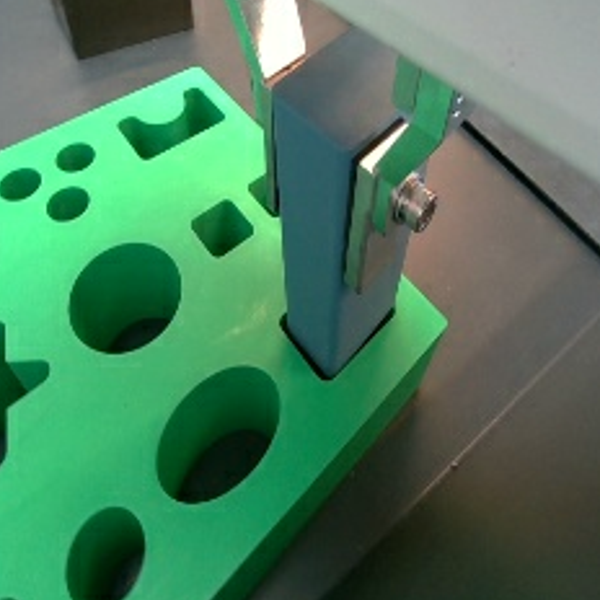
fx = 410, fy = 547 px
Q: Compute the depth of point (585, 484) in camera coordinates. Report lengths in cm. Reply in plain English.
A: The depth is 22.0 centimetres.
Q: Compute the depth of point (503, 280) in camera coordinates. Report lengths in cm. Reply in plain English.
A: The depth is 29.0 centimetres.
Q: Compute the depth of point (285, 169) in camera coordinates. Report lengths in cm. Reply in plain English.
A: The depth is 13.2 centimetres.
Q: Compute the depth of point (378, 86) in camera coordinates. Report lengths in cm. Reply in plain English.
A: The depth is 12.4 centimetres.
